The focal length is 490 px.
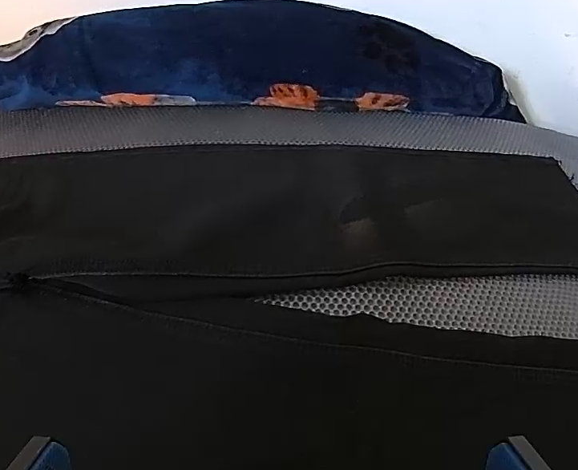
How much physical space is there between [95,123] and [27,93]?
0.354ft

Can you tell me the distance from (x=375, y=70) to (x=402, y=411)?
15.27 inches

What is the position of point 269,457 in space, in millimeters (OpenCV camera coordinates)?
(-10, 119, 247)

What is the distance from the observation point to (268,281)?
345 millimetres

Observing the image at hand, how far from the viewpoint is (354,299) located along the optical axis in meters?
0.341

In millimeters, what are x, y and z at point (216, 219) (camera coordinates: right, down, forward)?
(-58, -13, 394)

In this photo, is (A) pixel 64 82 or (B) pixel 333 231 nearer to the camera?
(B) pixel 333 231

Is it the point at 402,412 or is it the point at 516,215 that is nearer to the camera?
the point at 402,412

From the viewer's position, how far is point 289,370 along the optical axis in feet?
0.954

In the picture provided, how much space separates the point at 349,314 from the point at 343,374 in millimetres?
52

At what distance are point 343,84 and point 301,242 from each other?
0.784 feet

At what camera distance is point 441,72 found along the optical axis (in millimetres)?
536

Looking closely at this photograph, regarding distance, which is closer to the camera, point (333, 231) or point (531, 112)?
point (333, 231)

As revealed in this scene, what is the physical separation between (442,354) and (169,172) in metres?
0.285

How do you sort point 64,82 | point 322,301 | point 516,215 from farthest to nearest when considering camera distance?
point 64,82 → point 516,215 → point 322,301

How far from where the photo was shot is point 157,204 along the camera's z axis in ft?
1.335

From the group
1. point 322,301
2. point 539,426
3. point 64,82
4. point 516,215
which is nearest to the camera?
point 539,426

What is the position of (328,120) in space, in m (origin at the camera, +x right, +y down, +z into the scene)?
(0.043, -0.127, 0.537)

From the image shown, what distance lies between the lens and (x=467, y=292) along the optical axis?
35.3cm

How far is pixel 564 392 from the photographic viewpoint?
0.914 ft

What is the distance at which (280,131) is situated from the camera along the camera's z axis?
0.511m

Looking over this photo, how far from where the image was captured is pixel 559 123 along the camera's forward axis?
24.01 inches

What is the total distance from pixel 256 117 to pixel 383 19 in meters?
0.191
